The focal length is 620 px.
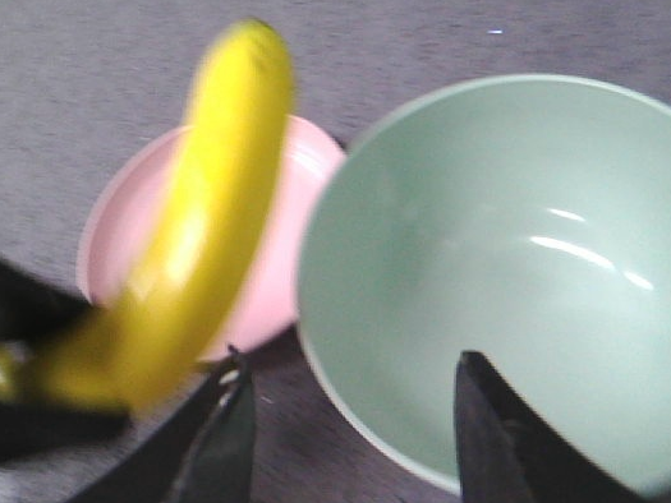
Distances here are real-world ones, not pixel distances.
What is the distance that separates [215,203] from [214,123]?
2.5 centimetres

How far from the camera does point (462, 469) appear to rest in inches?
4.16

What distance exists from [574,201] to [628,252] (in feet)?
0.127

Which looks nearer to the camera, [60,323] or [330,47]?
[60,323]

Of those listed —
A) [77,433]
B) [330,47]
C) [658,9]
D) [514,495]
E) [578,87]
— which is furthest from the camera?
[330,47]

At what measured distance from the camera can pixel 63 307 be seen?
0.236m

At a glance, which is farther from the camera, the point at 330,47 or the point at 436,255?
the point at 330,47

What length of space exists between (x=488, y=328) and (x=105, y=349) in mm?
200

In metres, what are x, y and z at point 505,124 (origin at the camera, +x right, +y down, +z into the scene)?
(0.088, -0.066, 0.319)

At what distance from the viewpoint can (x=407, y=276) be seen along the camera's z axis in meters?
0.339

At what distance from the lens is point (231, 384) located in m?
0.101

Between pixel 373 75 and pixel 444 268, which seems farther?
pixel 373 75

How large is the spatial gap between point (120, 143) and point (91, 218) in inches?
2.99

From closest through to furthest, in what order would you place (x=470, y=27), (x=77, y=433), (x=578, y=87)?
(x=77, y=433) → (x=578, y=87) → (x=470, y=27)

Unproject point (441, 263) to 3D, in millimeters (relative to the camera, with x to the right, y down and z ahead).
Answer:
(59, 7, 347)

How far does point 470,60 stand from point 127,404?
0.351 metres

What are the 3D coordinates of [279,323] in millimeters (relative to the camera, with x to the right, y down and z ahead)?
(-33, 42, 370)

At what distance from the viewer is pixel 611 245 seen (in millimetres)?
322

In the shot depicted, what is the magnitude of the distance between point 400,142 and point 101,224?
0.789 ft

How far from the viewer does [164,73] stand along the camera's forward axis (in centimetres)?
56.1

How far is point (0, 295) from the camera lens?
8.68 inches

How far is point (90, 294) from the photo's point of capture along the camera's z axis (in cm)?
42.2

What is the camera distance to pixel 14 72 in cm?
63.7
